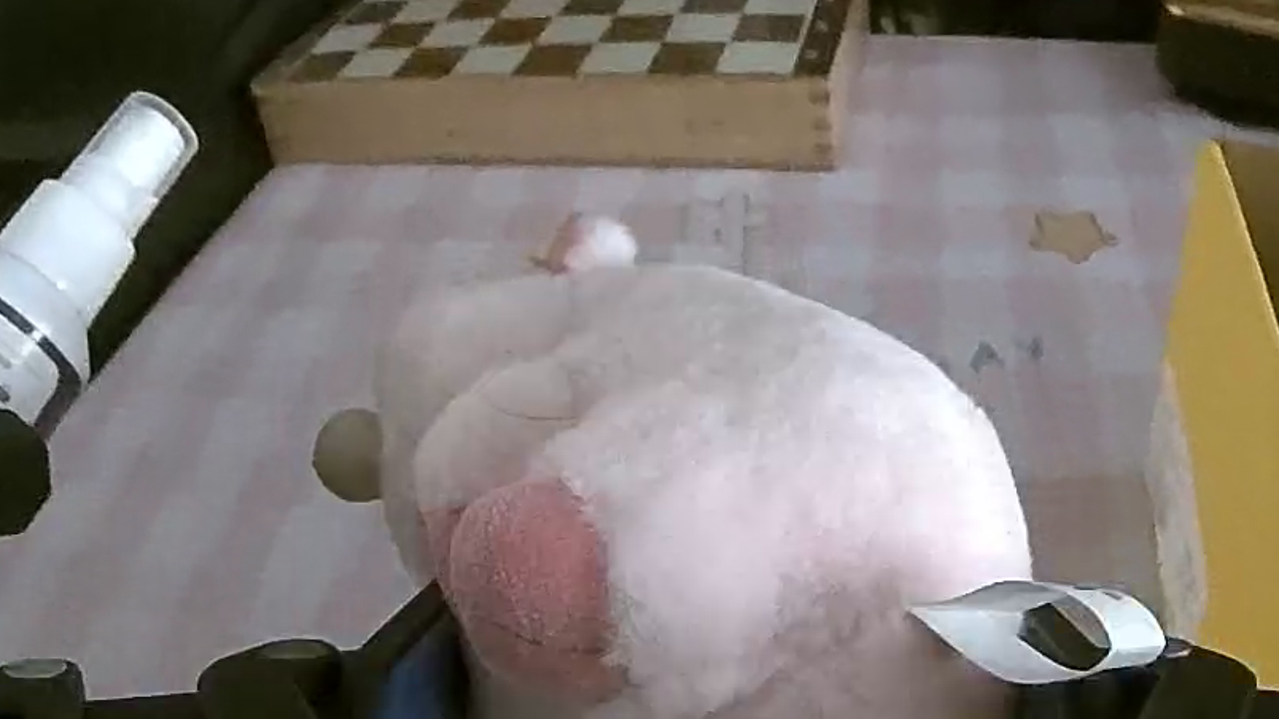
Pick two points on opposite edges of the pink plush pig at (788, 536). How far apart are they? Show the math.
Real size ≈ 5.3 cm
Edges: (463, 634), (1011, 470)
Size in the image = √((1011 - 463)² + (634 - 470)²) = 572 px
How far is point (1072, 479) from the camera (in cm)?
35.5
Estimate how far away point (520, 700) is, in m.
0.097
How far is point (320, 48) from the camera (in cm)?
56.5
